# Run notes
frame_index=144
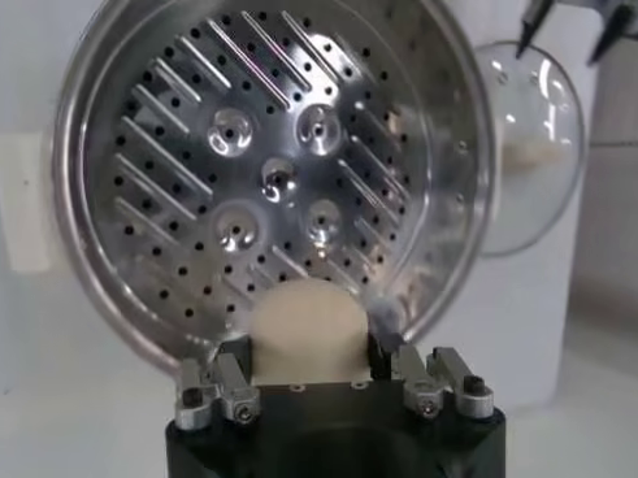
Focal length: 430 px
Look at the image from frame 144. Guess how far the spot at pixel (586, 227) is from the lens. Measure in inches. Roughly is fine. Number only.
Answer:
37
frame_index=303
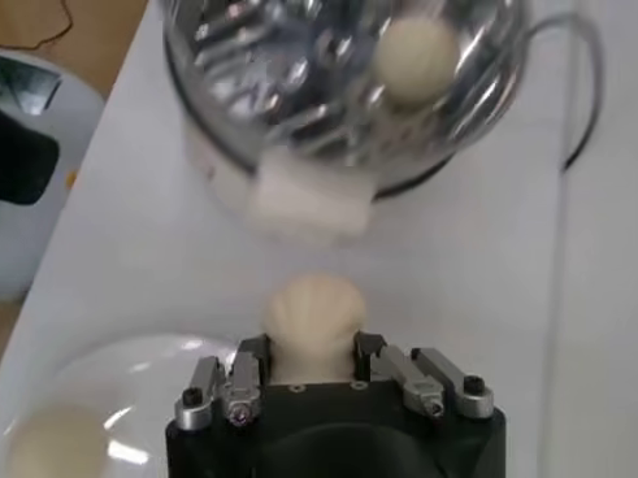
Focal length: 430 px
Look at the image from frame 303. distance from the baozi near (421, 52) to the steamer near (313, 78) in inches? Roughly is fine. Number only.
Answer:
4
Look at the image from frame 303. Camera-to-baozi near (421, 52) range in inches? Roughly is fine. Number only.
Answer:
14
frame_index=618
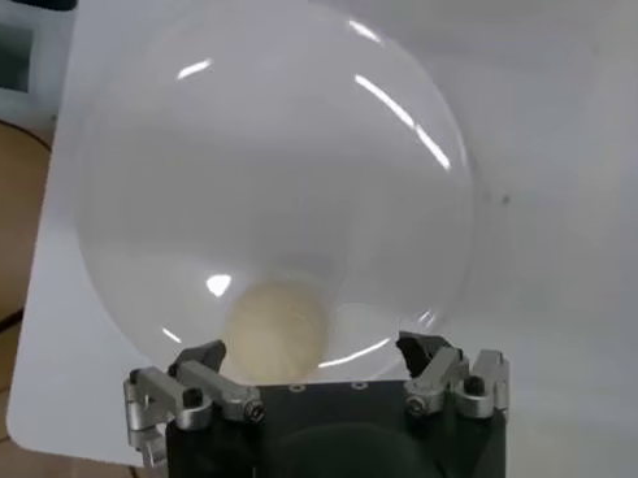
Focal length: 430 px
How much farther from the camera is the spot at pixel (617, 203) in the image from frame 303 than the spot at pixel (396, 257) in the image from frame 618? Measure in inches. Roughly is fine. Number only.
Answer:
10
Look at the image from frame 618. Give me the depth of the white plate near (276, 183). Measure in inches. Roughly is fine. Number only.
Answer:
14
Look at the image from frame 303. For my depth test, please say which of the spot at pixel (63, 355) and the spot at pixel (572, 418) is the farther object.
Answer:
spot at pixel (572, 418)
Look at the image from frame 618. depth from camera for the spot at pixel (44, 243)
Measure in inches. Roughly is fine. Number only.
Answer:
13
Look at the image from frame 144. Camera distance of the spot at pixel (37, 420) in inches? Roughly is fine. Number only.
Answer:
17
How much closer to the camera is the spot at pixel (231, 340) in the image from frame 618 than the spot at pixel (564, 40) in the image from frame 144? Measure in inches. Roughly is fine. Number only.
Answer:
11
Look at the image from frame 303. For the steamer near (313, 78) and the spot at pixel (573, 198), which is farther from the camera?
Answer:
spot at pixel (573, 198)
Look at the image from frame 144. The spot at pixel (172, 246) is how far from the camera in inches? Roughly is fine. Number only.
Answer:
12
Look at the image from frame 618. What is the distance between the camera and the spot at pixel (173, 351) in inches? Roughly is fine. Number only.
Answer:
13
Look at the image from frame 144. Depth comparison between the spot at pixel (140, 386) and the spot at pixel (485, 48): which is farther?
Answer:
spot at pixel (485, 48)
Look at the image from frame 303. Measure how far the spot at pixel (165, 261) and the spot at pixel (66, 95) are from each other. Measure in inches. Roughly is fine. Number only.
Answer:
31
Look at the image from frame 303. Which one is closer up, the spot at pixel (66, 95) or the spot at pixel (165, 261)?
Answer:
spot at pixel (165, 261)
